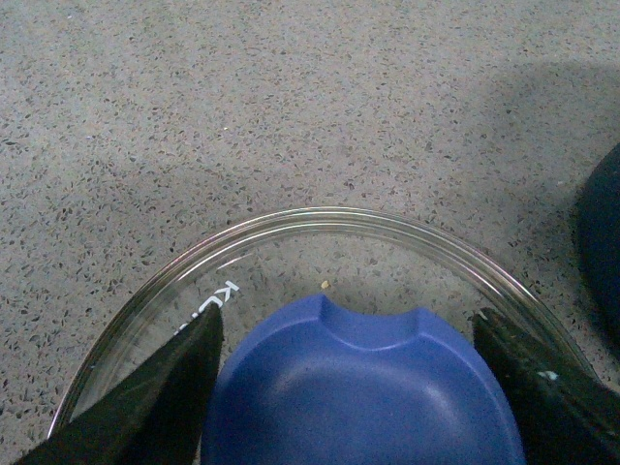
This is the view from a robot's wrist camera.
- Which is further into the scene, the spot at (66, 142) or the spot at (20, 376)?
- I'd go with the spot at (66, 142).
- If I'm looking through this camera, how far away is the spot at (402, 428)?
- Somewhere near 7.7 centimetres.
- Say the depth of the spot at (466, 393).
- That's 7.5 centimetres.
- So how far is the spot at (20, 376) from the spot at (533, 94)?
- About 26.4 centimetres.
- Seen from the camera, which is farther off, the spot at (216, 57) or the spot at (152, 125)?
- I'd go with the spot at (216, 57).
